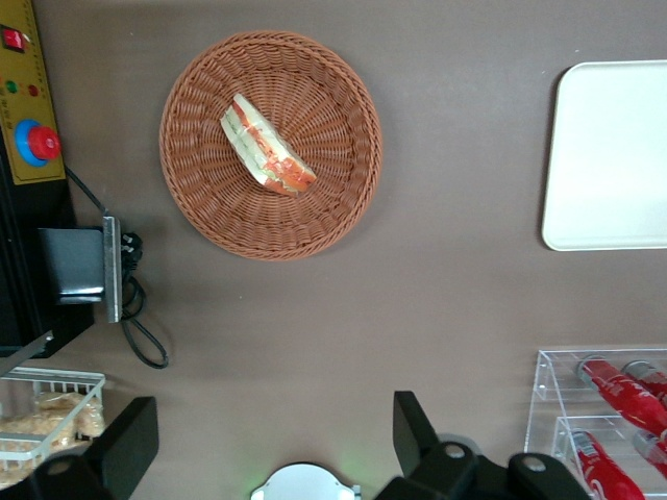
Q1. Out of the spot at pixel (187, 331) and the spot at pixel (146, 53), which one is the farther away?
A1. When the spot at pixel (187, 331) and the spot at pixel (146, 53) are compared by camera distance, the farther is the spot at pixel (187, 331).

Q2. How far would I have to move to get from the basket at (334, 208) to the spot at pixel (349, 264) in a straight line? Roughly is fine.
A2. A string stretched from the basket at (334, 208) to the spot at pixel (349, 264) would measure 10 cm.

